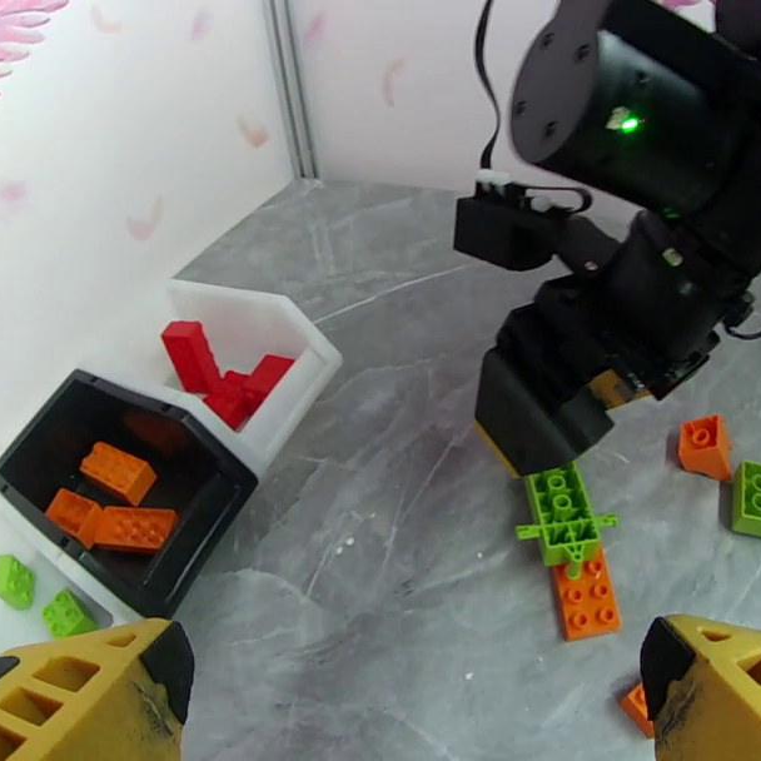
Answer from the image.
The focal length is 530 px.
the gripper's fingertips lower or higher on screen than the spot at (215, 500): lower
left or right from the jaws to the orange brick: right
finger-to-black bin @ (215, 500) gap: 25.4 cm
